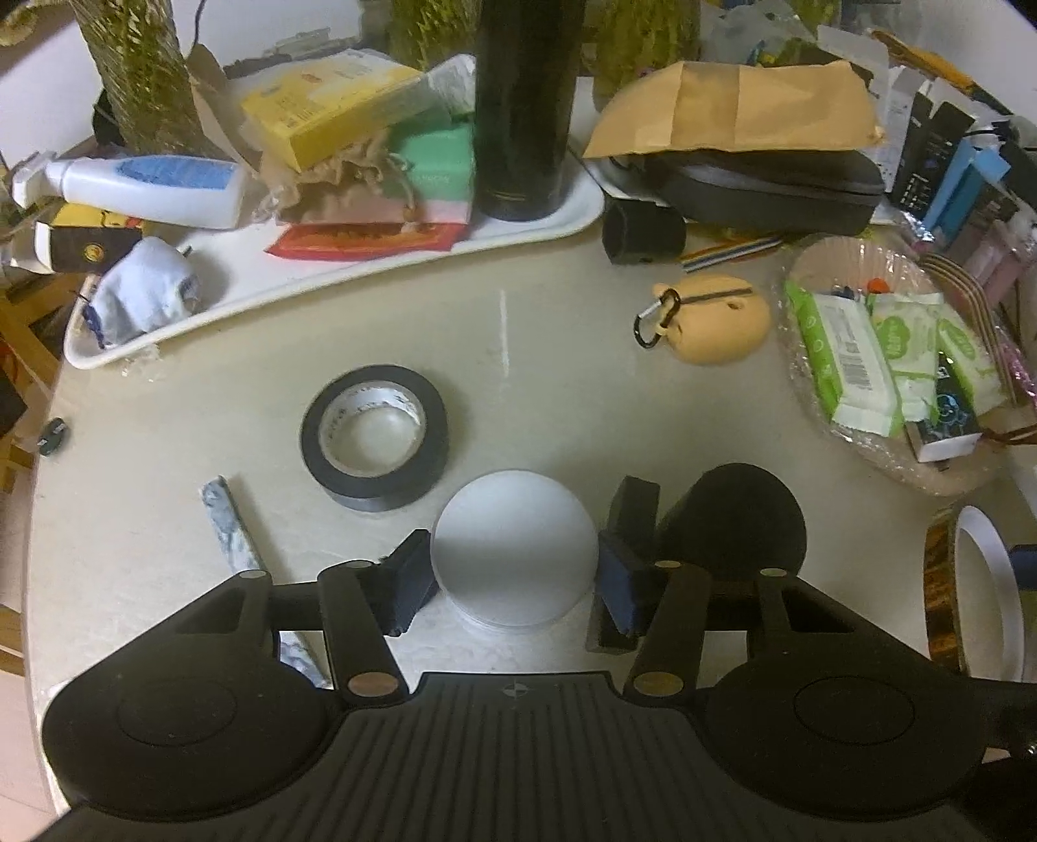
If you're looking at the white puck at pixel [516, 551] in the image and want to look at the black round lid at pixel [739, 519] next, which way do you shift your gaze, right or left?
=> right
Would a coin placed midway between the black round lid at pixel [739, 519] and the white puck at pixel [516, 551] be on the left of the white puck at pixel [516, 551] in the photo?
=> no
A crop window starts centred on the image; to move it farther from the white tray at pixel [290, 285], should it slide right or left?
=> right
